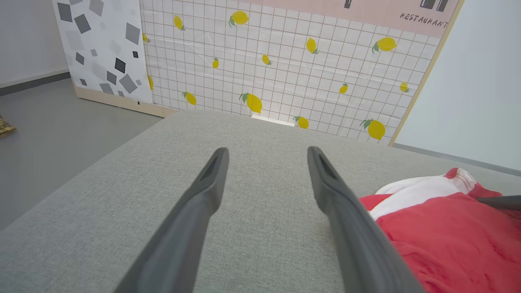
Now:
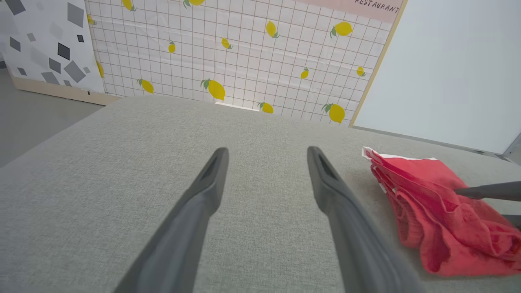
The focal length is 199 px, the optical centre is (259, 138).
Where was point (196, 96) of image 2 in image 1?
[235, 108]
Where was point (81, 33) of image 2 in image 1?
[136, 49]
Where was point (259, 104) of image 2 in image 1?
[295, 118]
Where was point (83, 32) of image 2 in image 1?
[138, 49]
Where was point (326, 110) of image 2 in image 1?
[365, 126]
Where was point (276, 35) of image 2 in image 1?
[316, 51]
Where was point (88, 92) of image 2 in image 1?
[138, 103]
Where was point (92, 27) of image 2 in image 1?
[146, 44]
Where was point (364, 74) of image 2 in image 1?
[407, 90]
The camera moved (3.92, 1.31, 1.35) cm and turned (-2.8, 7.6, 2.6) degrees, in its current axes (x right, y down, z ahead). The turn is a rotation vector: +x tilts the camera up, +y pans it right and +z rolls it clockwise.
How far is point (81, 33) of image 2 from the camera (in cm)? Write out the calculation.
Match in image 1: (136, 49)
Lens distortion: too large to triangulate
Estimated depth ≈ 82.6 cm
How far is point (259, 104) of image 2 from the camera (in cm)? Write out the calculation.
Match in image 1: (295, 118)
Lens distortion: small
With the camera's turn undone = (295, 118) rotated by (2.8, -7.6, -2.6) degrees = (267, 107)
Disparity in x = 267 − 259 = 8 px, too small to triangulate
Estimated depth ≈ 95.6 cm
